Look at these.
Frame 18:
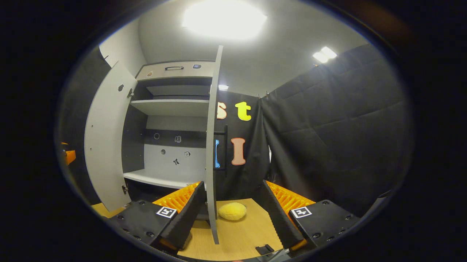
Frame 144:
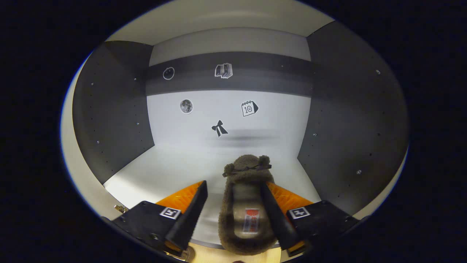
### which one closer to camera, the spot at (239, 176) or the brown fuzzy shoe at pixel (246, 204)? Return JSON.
{"answer": "brown fuzzy shoe at pixel (246, 204)"}

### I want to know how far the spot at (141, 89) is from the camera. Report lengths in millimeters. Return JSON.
{"answer_mm": 256}

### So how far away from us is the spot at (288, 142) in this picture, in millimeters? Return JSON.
{"answer_mm": 300}

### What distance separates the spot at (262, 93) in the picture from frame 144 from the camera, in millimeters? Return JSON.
{"answer_mm": 261}

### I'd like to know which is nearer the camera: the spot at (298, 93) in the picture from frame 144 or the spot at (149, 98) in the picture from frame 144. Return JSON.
{"answer": "spot at (298, 93) in the picture from frame 144"}

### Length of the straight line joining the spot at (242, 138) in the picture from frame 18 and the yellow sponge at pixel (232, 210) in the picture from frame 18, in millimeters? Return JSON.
{"answer_mm": 786}

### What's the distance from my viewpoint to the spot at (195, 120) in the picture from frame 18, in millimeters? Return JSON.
{"answer_mm": 767}

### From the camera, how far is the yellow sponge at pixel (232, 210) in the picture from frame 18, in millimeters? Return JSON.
{"answer_mm": 594}

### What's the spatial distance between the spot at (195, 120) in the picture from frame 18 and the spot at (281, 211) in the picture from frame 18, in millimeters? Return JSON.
{"answer_mm": 781}

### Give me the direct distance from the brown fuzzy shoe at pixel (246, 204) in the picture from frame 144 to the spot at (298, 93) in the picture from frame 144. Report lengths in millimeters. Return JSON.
{"answer_mm": 291}

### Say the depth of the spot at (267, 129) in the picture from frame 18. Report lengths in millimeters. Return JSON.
{"answer_mm": 1211}

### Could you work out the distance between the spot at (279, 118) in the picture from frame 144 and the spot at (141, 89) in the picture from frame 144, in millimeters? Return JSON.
{"answer_mm": 425}

